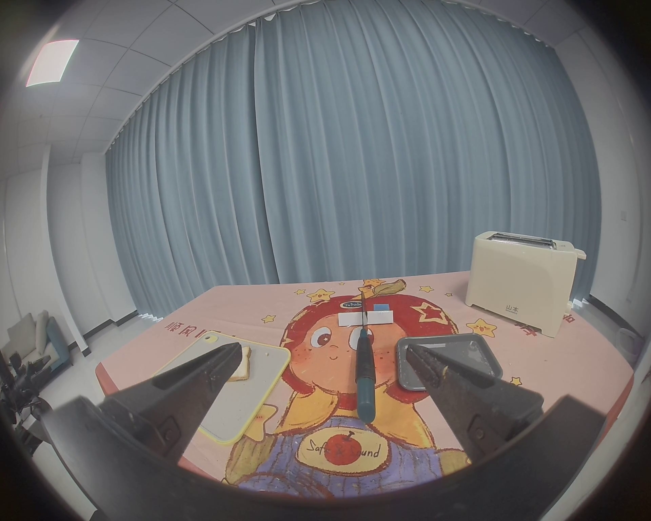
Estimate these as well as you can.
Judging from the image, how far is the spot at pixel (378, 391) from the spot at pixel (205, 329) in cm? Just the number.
44.3
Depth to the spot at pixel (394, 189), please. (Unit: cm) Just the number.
92.8
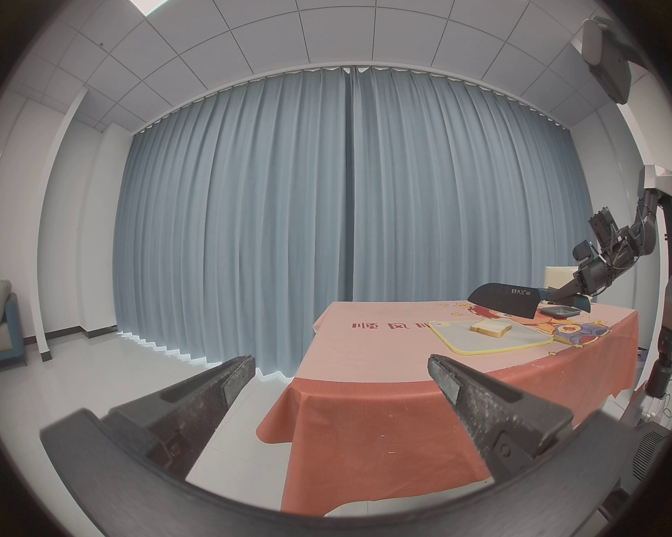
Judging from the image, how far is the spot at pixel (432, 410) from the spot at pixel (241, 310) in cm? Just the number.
146.4
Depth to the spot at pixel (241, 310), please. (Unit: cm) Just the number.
134.9
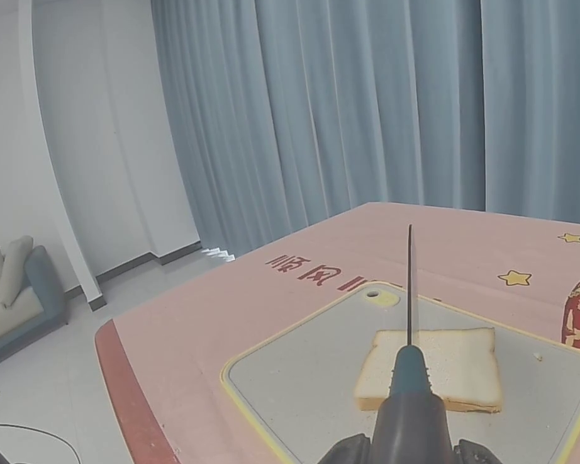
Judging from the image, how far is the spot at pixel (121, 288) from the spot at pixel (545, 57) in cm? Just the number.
357.6
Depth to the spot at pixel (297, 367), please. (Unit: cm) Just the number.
26.0
